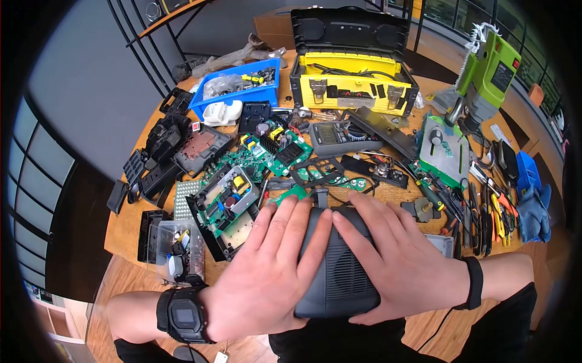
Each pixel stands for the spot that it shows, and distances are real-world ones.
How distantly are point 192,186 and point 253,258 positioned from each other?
0.37m

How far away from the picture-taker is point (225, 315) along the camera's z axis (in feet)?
0.42

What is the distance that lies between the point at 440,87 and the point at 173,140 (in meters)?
1.00

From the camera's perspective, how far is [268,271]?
0.16 m

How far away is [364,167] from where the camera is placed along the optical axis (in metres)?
0.42

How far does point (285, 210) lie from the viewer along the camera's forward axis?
18.8cm

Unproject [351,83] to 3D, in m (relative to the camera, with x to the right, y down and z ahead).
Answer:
(0.151, -0.267, 0.411)

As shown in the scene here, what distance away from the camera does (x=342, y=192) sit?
1.319 feet

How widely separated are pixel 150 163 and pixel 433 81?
1076mm

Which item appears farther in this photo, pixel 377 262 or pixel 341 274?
pixel 341 274

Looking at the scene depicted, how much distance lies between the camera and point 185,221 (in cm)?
40.3

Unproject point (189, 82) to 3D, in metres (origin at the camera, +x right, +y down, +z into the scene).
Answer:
(-0.725, -0.733, 1.006)

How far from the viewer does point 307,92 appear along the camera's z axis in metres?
0.46

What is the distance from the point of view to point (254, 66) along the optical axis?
0.58 meters

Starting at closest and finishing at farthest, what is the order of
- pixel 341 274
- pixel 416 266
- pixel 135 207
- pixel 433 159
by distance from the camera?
pixel 416 266
pixel 341 274
pixel 433 159
pixel 135 207

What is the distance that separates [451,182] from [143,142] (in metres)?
1.10

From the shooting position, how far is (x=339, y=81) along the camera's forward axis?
41.6 cm

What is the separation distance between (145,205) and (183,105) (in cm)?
39.6

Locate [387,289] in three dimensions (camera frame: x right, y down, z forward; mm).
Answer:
(95, 104, 150)

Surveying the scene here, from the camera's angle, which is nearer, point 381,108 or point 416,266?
point 416,266

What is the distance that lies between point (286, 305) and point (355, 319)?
4.07 inches

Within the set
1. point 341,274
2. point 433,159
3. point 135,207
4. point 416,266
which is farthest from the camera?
point 135,207

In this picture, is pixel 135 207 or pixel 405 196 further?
pixel 135 207
